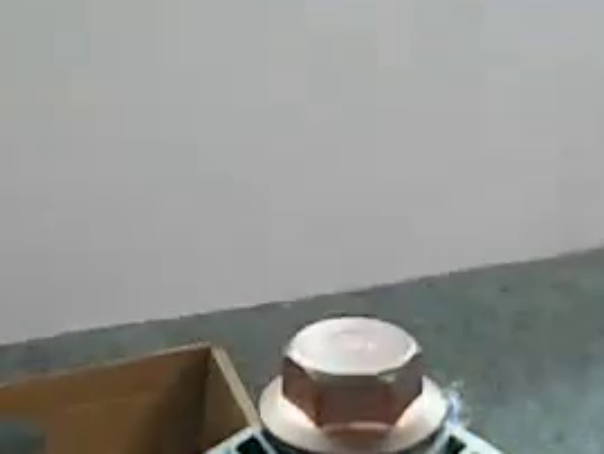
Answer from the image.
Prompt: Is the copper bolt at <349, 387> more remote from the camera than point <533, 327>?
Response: no

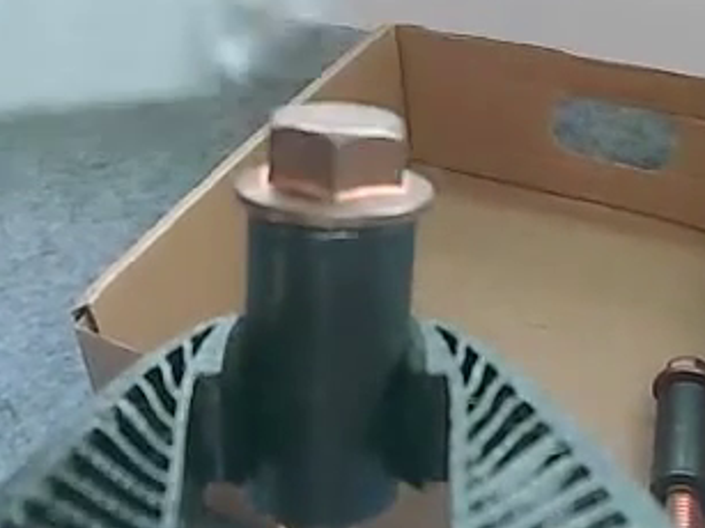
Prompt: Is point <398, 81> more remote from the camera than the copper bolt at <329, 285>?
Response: yes

